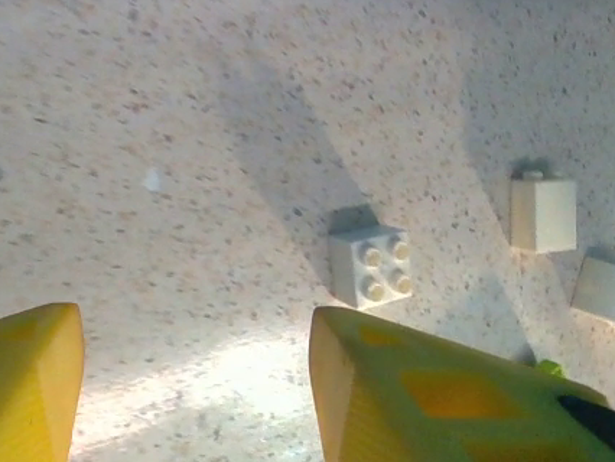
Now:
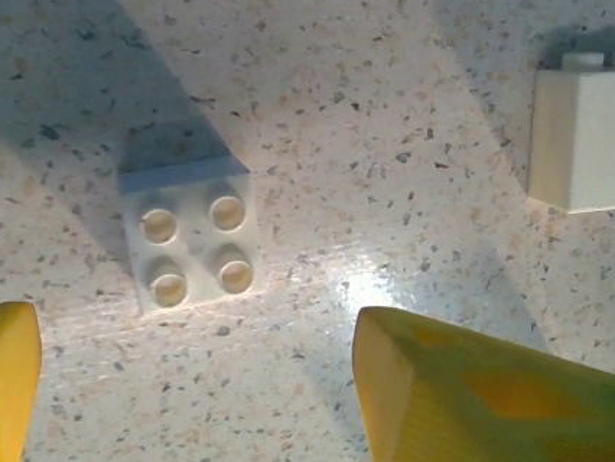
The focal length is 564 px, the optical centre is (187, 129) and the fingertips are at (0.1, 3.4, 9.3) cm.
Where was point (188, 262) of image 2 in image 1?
[380, 278]
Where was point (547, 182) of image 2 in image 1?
[521, 238]
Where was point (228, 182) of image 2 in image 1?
[398, 235]
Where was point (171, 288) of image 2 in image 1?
[379, 291]
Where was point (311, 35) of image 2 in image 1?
[414, 161]
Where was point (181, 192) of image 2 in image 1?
[378, 241]
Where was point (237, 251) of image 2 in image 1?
[401, 272]
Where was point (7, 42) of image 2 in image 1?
[281, 163]
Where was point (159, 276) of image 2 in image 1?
[372, 285]
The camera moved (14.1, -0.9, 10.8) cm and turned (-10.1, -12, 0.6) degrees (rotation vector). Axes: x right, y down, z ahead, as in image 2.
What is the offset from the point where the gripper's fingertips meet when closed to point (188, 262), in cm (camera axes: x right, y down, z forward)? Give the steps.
Same point in image 1: (380, 278)
Lens distortion: small
Without the rotation = (380, 278) rotated by (10.1, 12, -0.6) degrees = (517, 182)
Shift in x = 517 - 188 = 329 px
Pixels from centre = 517 - 187 = 330 px
Depth = (focal length · move right - pixels from centre · move ahead) / shift = (564 · 14.1 - 330 · 10.8) / 329 = (7952.4 - 3564) / 329 = 4388.4 / 329 = 13.3 cm
Right of the camera = (x - centre x) · depth / focal length = (188 - 187) · 13.3 / 564 = 0.0 cm
Down from the camera = (y - centre y) · depth / focal length = (262 - 129) · 13.3 / 564 = 3.1 cm
From the fingertips = (right, down, depth) - fingertips = (0.0, 3.1, 13.3) - (0.1, 3.4, 9.3) = (-0.1, -0.3, 4.0) cm
Between the fingers? no
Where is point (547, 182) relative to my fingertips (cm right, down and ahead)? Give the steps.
Same point in image 1: (521, 238)
Lens distortion: small
Without the rotation = (521, 238) rotated by (10.1, 12, -0.6) degrees = (698, 142)
Shift in x = 698 - 547 = 151 px
Pixels from centre = 698 - 187 = 511 px
Depth = (focal length · move right - pixels from centre · move ahead) / shift = (564 · 14.1 - 511 · 10.8) / 151 = (7952.4 - 5518.8) / 151 = 2433.6 / 151 = 16.1 cm
Right of the camera = (x - centre x) · depth / focal length = (547 - 187) · 16.1 / 564 = 10.3 cm
Down from the camera = (y - centre y) · depth / focal length = (182 - 129) · 16.1 / 564 = 1.5 cm
From the fingertips = (right, down, depth) - fingertips = (10.3, 1.5, 16.1) - (0.1, 3.4, 9.3) = (10.2, -1.9, 6.8) cm
Between the fingers? no
